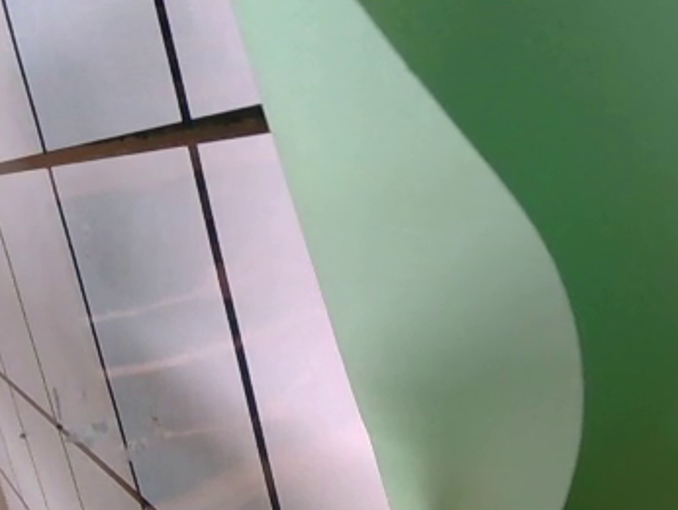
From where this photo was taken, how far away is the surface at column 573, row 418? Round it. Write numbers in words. Seven centimetres
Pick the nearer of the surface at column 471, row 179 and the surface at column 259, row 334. The surface at column 471, row 179
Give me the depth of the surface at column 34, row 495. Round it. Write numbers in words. Forty-five centimetres
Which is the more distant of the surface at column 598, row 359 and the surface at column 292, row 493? The surface at column 292, row 493
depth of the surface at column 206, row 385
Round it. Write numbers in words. Sixteen centimetres
